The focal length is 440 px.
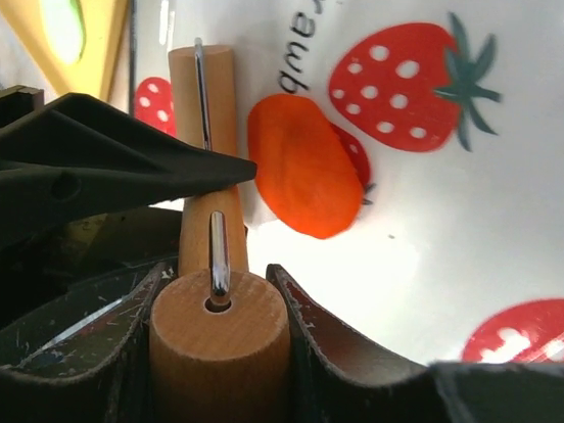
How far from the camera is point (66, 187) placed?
0.405 feet

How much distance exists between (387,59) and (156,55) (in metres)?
0.146

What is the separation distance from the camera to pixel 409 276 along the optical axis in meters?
0.200

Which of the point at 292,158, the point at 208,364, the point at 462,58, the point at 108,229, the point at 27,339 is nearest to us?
the point at 208,364

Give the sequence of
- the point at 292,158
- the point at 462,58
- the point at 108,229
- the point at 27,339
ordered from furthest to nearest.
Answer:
the point at 292,158, the point at 108,229, the point at 462,58, the point at 27,339

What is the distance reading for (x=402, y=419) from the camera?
3.2 centimetres

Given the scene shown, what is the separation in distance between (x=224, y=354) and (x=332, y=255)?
0.152 m

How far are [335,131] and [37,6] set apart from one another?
0.292 metres

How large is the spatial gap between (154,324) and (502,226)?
12.9cm

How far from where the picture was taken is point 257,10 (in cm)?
19.4

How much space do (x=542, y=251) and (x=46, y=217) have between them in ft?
0.523

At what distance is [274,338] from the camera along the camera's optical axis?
0.086 m

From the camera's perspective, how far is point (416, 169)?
176 mm

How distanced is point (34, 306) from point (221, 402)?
9.3cm

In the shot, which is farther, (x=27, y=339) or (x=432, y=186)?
(x=432, y=186)

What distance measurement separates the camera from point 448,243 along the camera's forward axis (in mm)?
181

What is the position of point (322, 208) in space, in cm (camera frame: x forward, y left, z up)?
(21.1, -1.8, 0.1)

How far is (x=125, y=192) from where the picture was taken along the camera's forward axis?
0.451 feet

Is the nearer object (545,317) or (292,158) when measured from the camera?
(545,317)

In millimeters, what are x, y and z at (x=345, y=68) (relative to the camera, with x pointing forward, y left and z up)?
(178, -25, 56)

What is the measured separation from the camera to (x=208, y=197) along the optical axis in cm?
16.6

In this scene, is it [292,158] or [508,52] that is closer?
[508,52]

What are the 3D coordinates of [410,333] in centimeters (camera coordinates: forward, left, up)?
(21.4, -5.9, -5.7)
